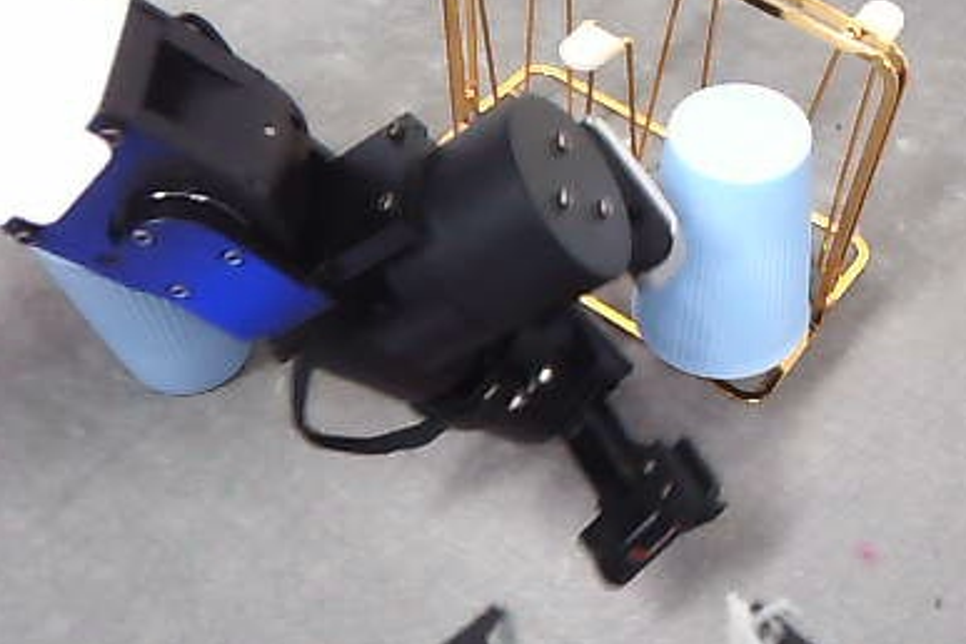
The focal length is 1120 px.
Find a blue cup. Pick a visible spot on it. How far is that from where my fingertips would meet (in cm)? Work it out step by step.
Where the fingertips would meet: pixel (642, 632), depth ~ 13.4 cm
Blue cup: pixel (727, 308), depth ~ 46.6 cm
Forward = object depth - fingertip depth = 46.6 - 13.4 = 33.2 cm
Right of the fingertips ~ 3.5 cm
Down from the fingertips ~ -7.1 cm
Distance = sqrt(forward**2 + right**2 + down**2) = sqrt(33.2**2 + 3.5**2 + (-7.1)**2) = 34.1 cm
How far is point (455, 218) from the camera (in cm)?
32.2
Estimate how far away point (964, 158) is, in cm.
64.2
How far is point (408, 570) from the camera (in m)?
0.48
